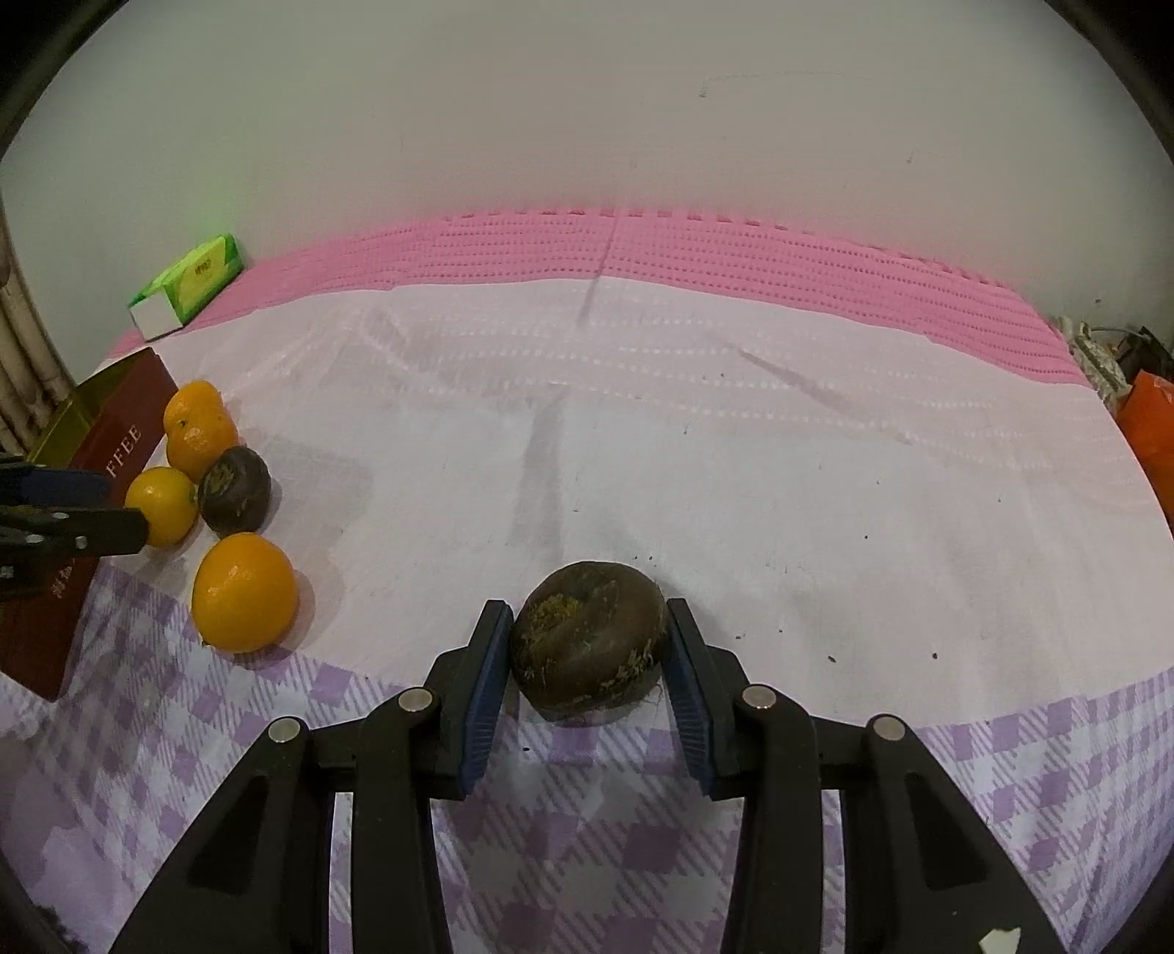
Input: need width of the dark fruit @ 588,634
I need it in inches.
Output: Edge to edge, the dark fruit @ 588,634 spans 1.4 in.
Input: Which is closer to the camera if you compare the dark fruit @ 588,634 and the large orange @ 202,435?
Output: Of the two, the dark fruit @ 588,634 and the large orange @ 202,435, the one nearest the camera is the dark fruit.
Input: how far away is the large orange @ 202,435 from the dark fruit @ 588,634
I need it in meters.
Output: Measured in 3D, the distance from the dark fruit @ 588,634 to the large orange @ 202,435 is 0.190 m.
